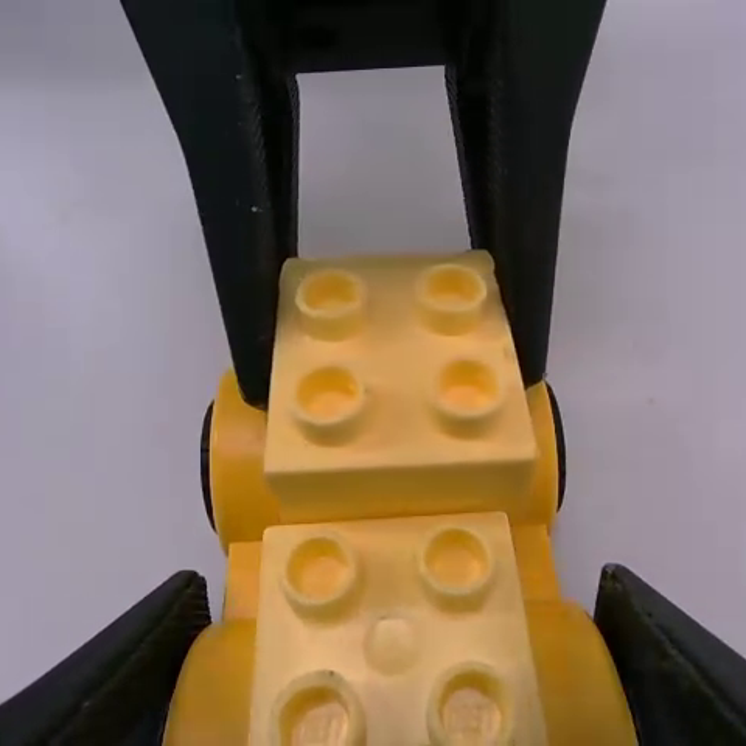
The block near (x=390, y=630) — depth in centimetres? The block near (x=390, y=630) sits 7.1 centimetres from the camera.
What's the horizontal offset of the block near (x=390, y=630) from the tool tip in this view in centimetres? The side-to-side move that centers the gripper on the block near (x=390, y=630) is 0.1 centimetres to the left.
